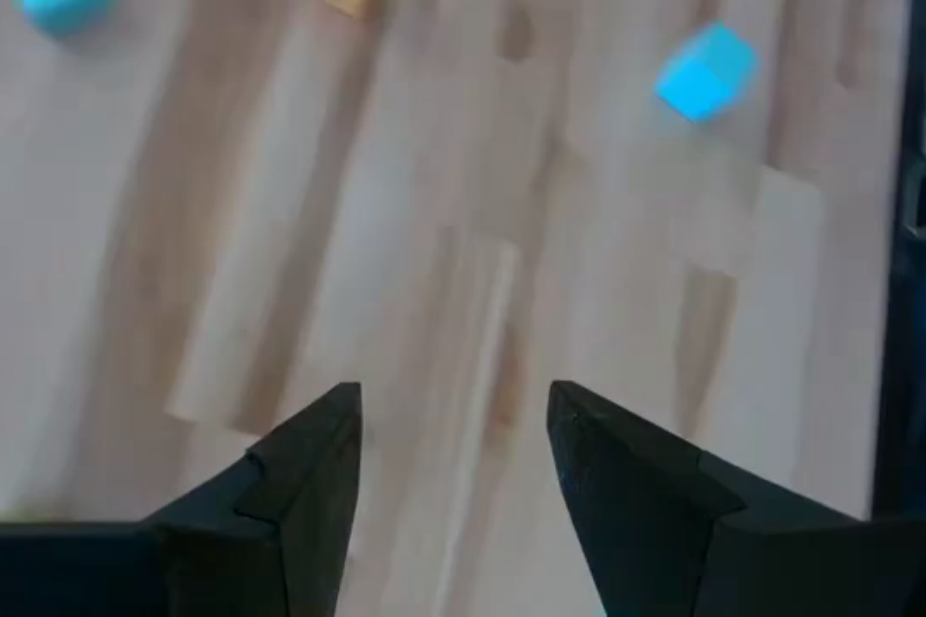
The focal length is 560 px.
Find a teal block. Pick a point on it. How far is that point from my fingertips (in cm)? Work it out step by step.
Where the fingertips would meet: at (463, 410), depth ~ 11.0 cm
Teal block: at (703, 74), depth ~ 27.8 cm
Ahead = object depth - fingertip depth = 27.8 - 11.0 = 16.8 cm
Right of the fingertips ~ 13.7 cm
Down from the fingertips ~ -14.0 cm
Total distance = sqrt(ahead**2 + right**2 + down**2) = sqrt(16.8**2 + 13.7**2 + (-14.0)**2) = 25.8 cm
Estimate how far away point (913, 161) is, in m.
0.331
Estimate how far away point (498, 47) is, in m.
0.281
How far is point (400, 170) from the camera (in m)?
0.261
